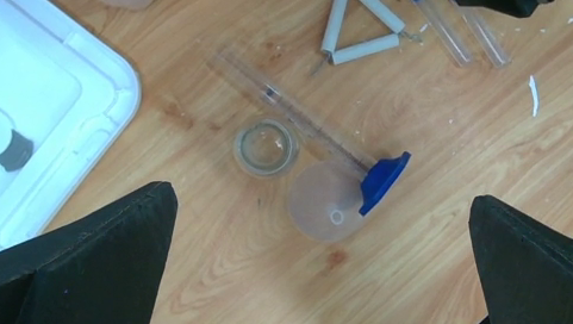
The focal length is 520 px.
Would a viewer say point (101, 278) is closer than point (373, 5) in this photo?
Yes

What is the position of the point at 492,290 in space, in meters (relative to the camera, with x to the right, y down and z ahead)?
(0.051, 0.032, 0.126)

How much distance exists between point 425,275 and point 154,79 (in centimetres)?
26.6

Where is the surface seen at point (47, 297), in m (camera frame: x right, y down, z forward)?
(-0.038, 0.021, 0.086)

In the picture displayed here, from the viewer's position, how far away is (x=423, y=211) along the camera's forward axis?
0.409 meters

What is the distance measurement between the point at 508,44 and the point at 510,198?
0.413 feet

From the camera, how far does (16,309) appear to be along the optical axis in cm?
7.8

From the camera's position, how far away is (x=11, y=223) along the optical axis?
40.7 cm

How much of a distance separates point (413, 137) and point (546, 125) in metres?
0.111

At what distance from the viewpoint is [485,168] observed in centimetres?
40.8

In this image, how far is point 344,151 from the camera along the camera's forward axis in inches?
16.09

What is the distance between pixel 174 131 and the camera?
1.346 ft

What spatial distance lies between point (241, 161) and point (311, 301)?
124 mm

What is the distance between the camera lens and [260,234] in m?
0.411

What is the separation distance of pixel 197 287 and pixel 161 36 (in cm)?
19.9

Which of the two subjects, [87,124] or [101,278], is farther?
[87,124]

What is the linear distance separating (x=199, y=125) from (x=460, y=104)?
21.0 cm

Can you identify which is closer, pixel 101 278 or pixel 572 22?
pixel 101 278

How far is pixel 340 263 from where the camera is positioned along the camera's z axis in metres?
0.411

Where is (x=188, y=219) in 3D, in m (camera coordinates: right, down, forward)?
(-0.075, 0.045, 0.412)

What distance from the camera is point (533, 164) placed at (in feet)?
1.337
